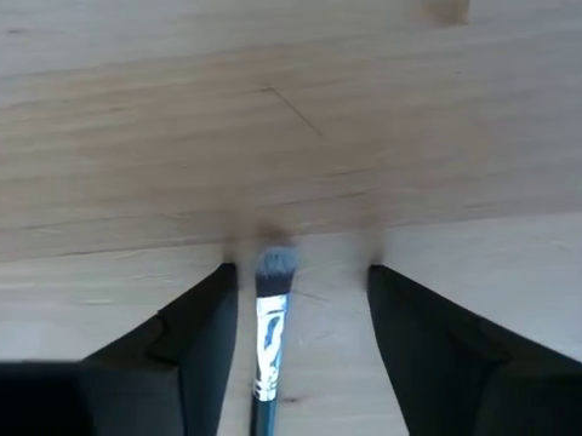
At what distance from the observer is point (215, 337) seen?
0.248 feet

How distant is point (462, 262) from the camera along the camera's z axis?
0.328 ft

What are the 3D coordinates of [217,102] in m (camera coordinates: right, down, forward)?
(-0.014, -0.023, 0.077)

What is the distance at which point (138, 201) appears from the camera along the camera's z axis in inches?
3.36

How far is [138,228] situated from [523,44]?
0.286 feet

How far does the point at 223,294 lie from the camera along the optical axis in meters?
0.08

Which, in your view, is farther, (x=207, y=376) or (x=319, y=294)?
(x=319, y=294)

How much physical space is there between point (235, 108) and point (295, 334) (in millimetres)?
61

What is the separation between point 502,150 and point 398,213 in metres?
0.03

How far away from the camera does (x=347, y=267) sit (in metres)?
0.10

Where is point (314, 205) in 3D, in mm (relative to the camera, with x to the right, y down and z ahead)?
(5, -3, 89)

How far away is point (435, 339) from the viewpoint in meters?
0.07

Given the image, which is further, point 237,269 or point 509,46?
point 237,269

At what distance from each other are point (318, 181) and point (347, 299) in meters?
0.04

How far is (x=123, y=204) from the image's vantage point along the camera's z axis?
85 mm

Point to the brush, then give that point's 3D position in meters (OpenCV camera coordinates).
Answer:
(270, 327), at (-0.005, 0.028, 0.102)

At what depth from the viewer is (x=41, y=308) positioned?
9.7cm

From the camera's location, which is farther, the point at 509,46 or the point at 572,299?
the point at 572,299
